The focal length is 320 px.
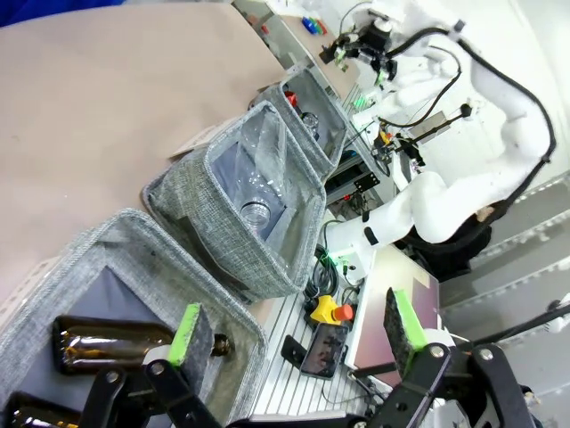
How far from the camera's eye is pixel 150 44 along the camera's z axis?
0.50m

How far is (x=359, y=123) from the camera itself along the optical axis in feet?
6.01

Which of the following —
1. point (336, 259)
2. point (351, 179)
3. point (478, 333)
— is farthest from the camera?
point (478, 333)

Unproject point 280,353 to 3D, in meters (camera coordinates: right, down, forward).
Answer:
(-0.011, 0.293, 0.664)

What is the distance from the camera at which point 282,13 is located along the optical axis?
5.088 ft

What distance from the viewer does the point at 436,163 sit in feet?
10.44

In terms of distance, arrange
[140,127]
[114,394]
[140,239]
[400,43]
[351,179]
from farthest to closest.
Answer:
[351,179]
[400,43]
[140,127]
[140,239]
[114,394]

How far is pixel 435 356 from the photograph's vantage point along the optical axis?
0.09m

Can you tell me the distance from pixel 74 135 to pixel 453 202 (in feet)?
2.54

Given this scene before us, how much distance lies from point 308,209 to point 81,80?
1.449ft

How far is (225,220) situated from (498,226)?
11.268 ft

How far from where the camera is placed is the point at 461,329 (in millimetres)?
2688

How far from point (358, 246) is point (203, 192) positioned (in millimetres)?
649

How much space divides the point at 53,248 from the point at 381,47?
0.71 meters

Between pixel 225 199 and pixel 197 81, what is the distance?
354mm

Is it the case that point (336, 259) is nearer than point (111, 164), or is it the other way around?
point (111, 164)

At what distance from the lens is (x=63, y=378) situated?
22.2 cm

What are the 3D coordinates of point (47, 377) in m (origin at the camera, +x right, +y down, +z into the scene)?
(-0.214, 0.143, 0.209)

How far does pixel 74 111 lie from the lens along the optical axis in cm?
34.0

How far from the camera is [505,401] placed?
0.06 meters

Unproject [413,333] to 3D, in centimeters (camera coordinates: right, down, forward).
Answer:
(4.5, 4.0, 10.3)

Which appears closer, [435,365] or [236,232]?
[435,365]

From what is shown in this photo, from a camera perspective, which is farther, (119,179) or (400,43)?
(400,43)
